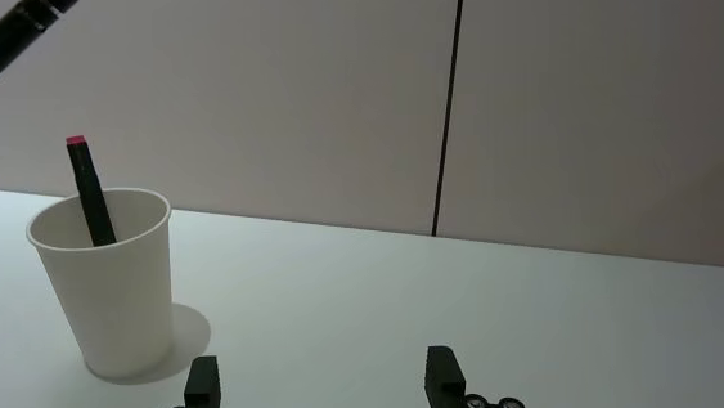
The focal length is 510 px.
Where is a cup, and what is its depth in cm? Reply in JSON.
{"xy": [113, 291], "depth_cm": 31.3}
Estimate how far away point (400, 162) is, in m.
0.50
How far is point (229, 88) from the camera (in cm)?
50.7
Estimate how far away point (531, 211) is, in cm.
48.3
